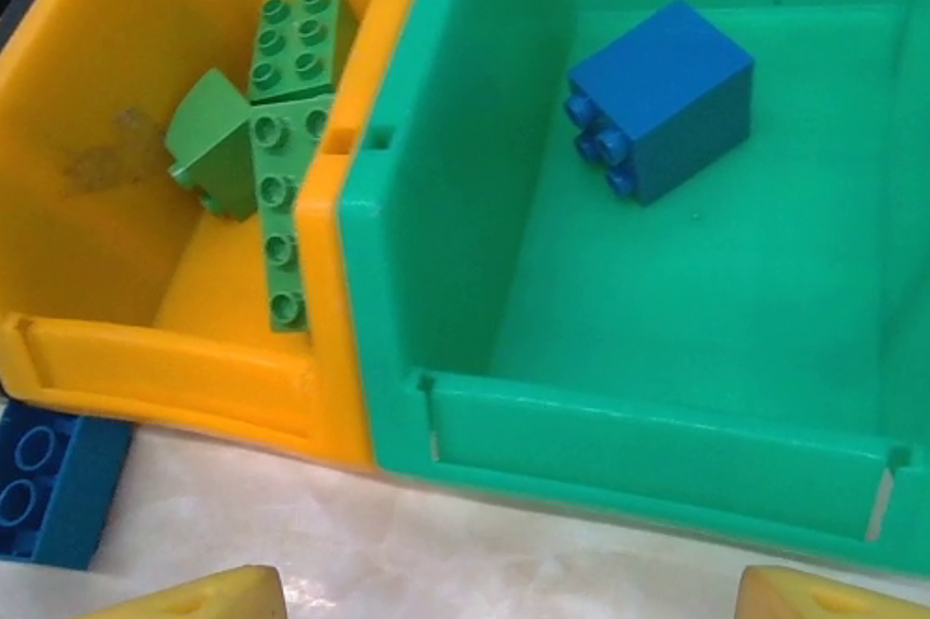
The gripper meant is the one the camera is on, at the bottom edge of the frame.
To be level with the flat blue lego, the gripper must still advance 10 cm.
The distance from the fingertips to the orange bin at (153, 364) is 13 cm.
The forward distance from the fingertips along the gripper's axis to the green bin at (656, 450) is 5 cm.
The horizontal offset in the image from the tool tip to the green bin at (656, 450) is 3 cm to the right.
